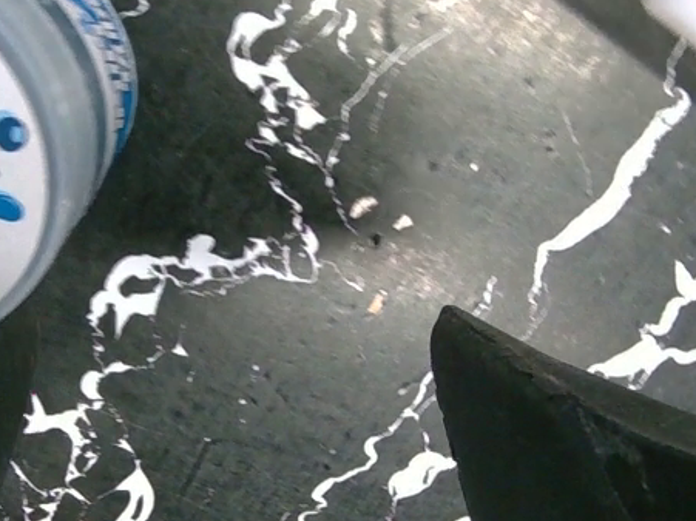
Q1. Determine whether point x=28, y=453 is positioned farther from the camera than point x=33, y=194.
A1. yep

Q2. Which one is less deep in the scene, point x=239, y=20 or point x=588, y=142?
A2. point x=239, y=20

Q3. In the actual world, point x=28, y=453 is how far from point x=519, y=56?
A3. 17.7 cm

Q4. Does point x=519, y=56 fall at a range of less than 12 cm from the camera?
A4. nope

